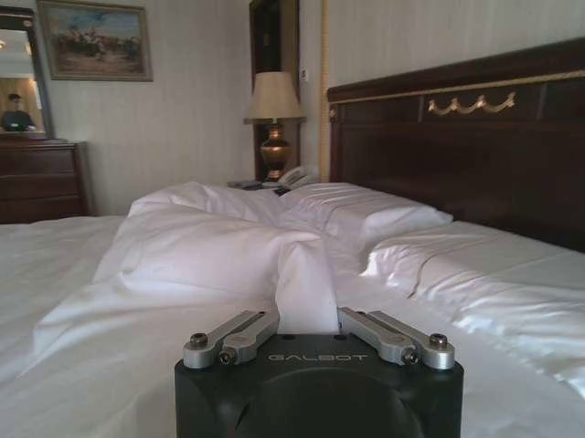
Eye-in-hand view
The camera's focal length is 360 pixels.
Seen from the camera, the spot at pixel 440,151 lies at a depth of 1.37 metres.
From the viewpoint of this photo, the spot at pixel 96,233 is 1.29 metres away.
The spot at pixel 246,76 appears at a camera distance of 3.53 metres.
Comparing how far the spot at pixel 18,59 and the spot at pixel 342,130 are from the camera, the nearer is the spot at pixel 342,130.
